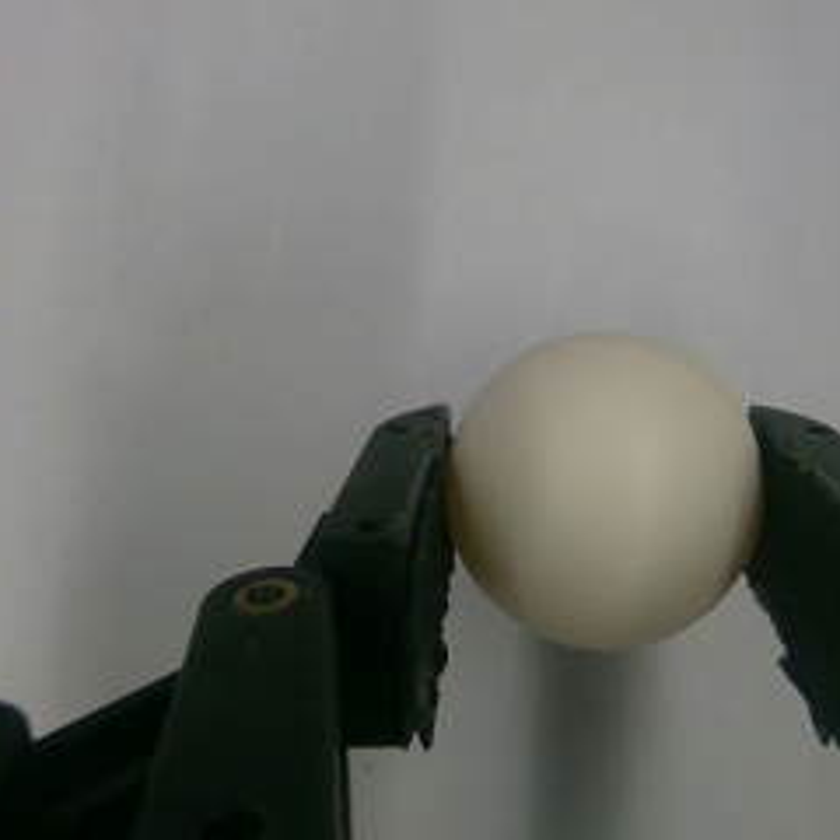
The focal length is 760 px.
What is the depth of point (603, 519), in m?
0.073
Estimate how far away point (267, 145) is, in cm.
16.3
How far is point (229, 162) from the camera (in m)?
0.163
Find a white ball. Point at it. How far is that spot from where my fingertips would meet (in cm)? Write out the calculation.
Where the fingertips would meet: at (596, 470), depth ≈ 11.4 cm
White ball: at (607, 488), depth ≈ 7.3 cm
Ahead = object depth − fingertip depth = 7.3 − 11.4 = -4.1 cm
Right of the fingertips ≈ -0.2 cm
Down from the fingertips ≈ -0.1 cm
Straight-line distance = √(ahead² + right² + down²) = √((-4.1)² + (-0.2)² + (-0.1)²) = 4.1 cm
